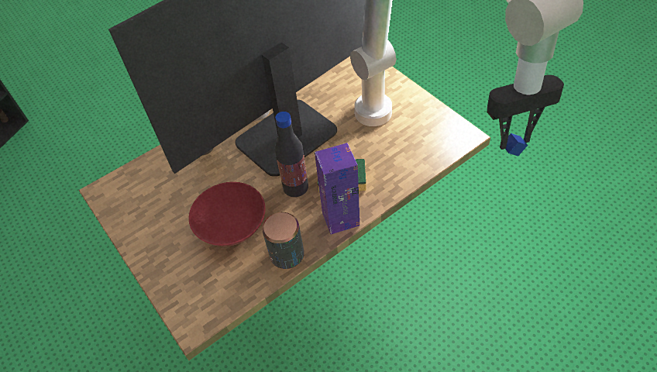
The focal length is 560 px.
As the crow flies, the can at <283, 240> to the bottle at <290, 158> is 0.2 metres.
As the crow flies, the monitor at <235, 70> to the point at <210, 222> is 0.3 metres.
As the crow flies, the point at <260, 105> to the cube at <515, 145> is 0.6 metres.
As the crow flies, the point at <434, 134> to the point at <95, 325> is 1.3 metres.
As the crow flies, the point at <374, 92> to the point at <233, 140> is 0.4 metres.
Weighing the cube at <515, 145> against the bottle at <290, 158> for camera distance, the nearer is the cube.
